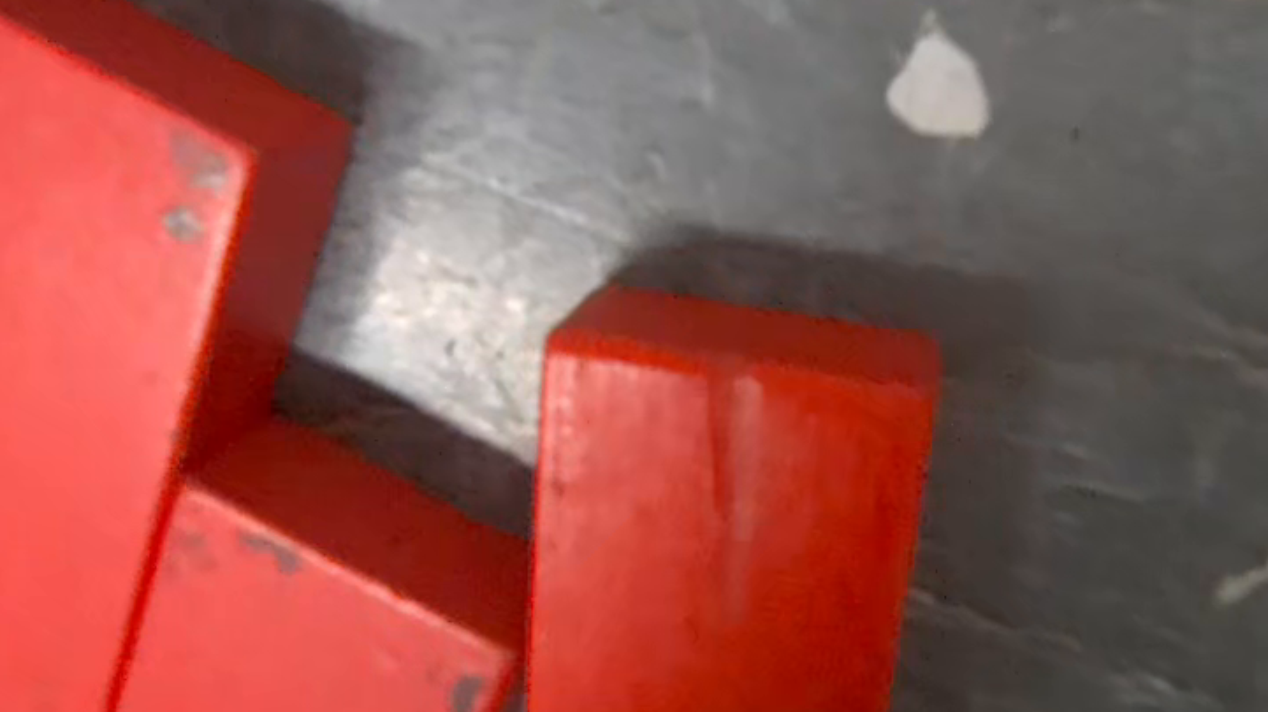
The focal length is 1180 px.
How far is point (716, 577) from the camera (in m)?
0.09
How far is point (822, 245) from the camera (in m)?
0.09
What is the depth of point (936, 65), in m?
0.09
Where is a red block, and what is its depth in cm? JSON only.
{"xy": [727, 663], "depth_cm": 9.1}
